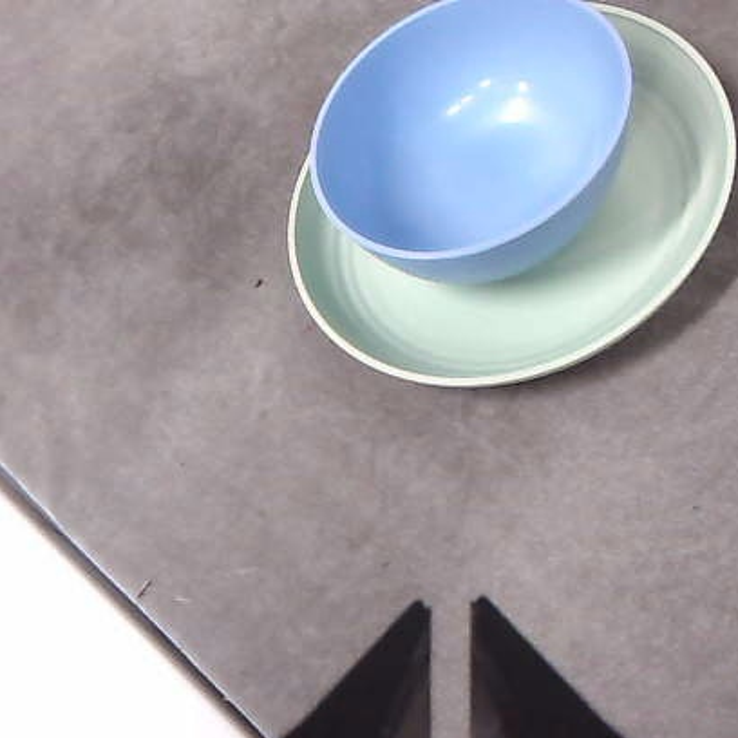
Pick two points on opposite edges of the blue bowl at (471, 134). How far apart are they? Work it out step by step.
Real size ≈ 13.1 cm
Edge pixels: (313, 141), (623, 141)
Size in pixels = 623 - 313 = 310 px
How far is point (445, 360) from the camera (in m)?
0.346
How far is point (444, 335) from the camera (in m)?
0.357
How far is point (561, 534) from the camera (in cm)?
31.4
